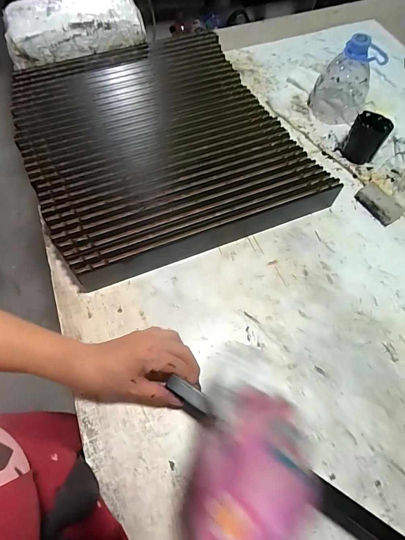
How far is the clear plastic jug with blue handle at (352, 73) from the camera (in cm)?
57.1
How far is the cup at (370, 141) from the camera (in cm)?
54.6
